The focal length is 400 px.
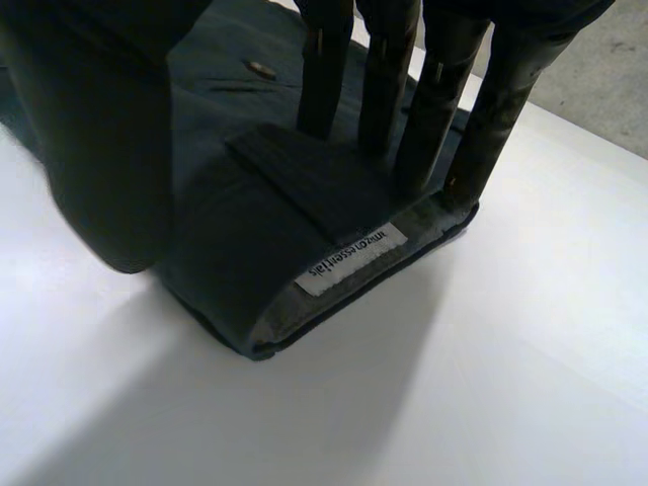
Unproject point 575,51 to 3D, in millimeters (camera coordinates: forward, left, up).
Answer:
(553, -357, 264)

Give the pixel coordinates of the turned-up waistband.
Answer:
(254, 254)

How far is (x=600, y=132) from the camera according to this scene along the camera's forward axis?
0.583 meters

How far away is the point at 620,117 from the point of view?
56.5cm

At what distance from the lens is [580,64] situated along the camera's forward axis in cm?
55.7

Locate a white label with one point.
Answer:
(349,258)

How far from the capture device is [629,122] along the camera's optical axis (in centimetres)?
56.2

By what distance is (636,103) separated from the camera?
0.549 meters

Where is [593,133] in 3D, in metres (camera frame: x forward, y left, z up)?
(0.587, -0.406, 0.158)

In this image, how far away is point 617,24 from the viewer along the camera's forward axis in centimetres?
52.2

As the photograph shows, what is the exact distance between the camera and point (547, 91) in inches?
23.21

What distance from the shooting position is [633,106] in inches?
21.76
